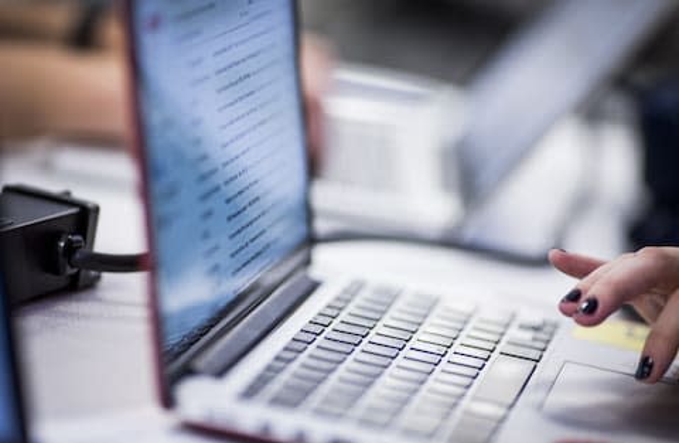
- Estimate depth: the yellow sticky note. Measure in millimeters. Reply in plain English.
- Roughly 1119 mm.
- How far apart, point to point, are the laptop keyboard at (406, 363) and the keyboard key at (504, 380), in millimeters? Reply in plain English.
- That's roughly 64 mm.
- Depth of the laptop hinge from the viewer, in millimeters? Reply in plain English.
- Estimated at 1027 mm.
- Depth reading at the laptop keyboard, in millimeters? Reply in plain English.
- Estimated at 1008 mm.
